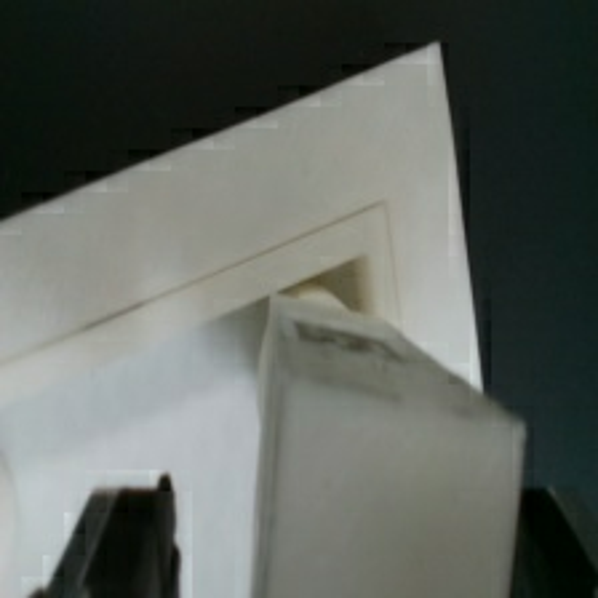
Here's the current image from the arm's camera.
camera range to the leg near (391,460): 5 centimetres
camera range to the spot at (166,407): 14 centimetres
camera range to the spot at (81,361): 11 centimetres
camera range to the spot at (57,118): 14 centimetres
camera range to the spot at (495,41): 15 centimetres
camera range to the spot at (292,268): 12 centimetres
